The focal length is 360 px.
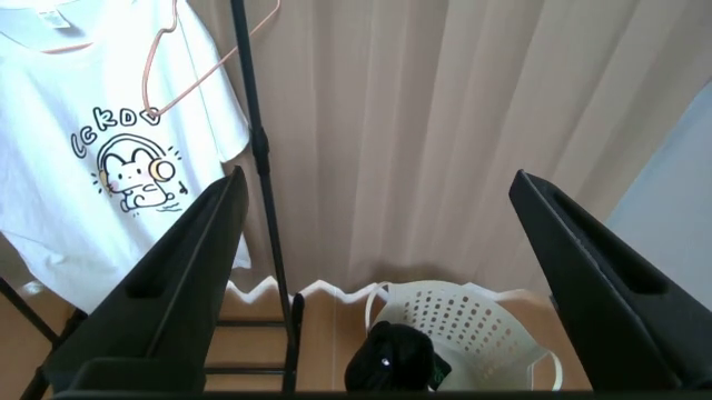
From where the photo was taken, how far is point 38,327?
100.9cm

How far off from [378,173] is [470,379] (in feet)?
2.304

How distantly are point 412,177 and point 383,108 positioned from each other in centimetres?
21.8

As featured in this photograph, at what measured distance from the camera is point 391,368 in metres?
0.828

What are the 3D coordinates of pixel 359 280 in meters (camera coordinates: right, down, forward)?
(0.022, 0.292, 1.274)

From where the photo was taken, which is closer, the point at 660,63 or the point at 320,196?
the point at 660,63

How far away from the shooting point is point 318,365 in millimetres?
1135

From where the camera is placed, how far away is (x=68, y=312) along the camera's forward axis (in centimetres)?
119.4

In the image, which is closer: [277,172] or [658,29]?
[658,29]

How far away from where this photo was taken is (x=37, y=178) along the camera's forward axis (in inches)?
22.63

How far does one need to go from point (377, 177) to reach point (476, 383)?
2.306 feet

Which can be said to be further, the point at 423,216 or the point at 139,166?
the point at 423,216

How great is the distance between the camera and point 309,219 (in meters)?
1.076

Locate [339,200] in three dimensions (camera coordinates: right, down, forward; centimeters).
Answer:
(-3.9, 0.6, 101.9)

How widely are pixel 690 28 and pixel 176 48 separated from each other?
97.6cm

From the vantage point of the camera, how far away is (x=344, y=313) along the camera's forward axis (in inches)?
50.11

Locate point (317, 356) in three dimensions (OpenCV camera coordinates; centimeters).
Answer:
(-11.6, 51.1, 115.6)

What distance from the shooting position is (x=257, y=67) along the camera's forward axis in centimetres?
75.7

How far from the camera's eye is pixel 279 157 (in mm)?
921

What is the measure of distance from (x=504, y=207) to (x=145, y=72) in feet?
3.040

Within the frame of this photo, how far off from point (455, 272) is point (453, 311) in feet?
0.646
